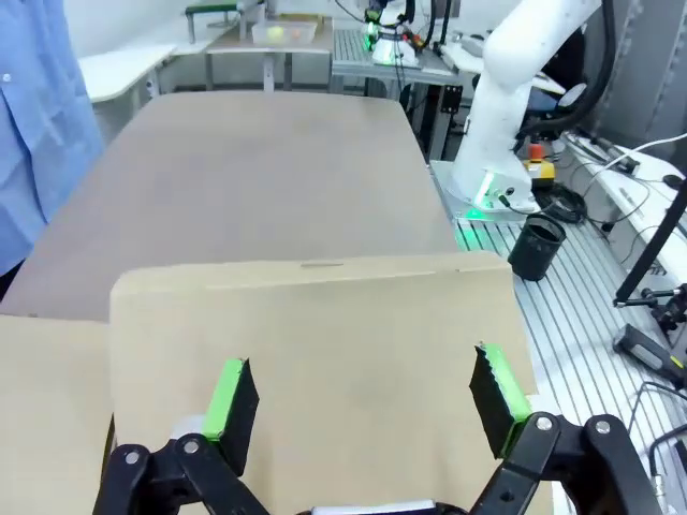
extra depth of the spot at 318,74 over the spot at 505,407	266.8 centimeters
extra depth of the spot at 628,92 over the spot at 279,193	174.1 centimeters
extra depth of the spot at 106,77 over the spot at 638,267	49.8 centimeters
